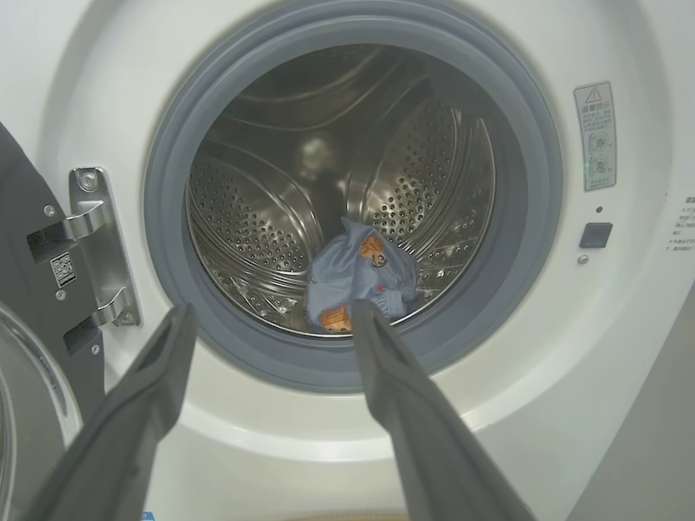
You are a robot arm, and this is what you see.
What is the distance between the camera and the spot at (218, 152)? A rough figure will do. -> 62 centimeters.
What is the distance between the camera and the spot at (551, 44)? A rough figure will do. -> 28 centimeters.
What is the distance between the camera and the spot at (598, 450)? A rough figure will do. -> 47 centimeters.
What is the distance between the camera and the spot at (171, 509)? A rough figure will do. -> 42 centimeters.
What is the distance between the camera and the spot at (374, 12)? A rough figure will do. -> 25 centimeters.
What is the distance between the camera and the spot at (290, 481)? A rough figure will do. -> 42 centimeters.
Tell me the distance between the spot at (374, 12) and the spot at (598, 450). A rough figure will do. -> 49 centimeters.
